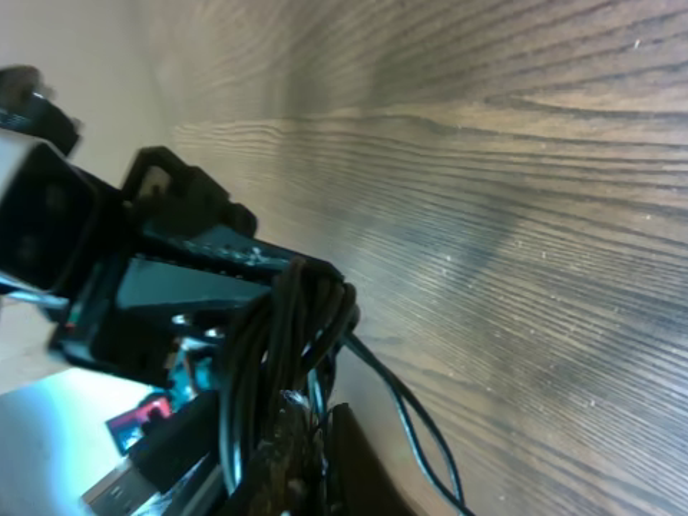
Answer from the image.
How far from the camera would you say the surface at x=449, y=440 is?
Options: 331 mm | 185 mm | 103 mm
Answer: 331 mm
Which sits further from the lens, the surface at x=466, y=344 or the surface at x=652, y=426?
Options: the surface at x=466, y=344 | the surface at x=652, y=426
Answer: the surface at x=466, y=344
what is distance of the surface at x=274, y=177 to the camera
Options: 222 mm | 928 mm | 454 mm
Answer: 454 mm
Give me the range from the camera to the surface at x=278, y=267.
Options: 81 mm | 176 mm
Answer: 176 mm
What is the depth value of the surface at x=5, y=156?
Options: 134 mm | 217 mm
Answer: 134 mm
the depth at the surface at x=430, y=261?
Options: 516 mm | 80 mm | 277 mm | 149 mm
Answer: 277 mm
How far is the surface at x=652, y=426 from the surface at x=449, y=440?
Options: 165 mm | 76 mm
Answer: 165 mm
